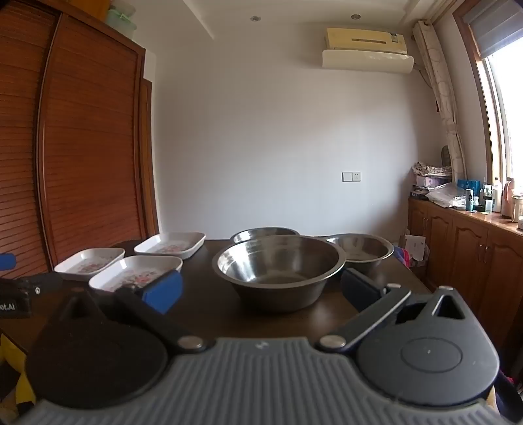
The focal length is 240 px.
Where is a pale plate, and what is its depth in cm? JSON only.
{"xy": [139, 270], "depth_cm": 38.6}
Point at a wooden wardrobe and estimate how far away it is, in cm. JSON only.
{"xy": [77, 173], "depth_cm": 81.0}
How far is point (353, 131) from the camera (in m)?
1.94
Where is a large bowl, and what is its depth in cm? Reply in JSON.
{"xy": [282, 272], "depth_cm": 35.6}
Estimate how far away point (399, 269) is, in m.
0.34
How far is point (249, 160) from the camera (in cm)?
214.0
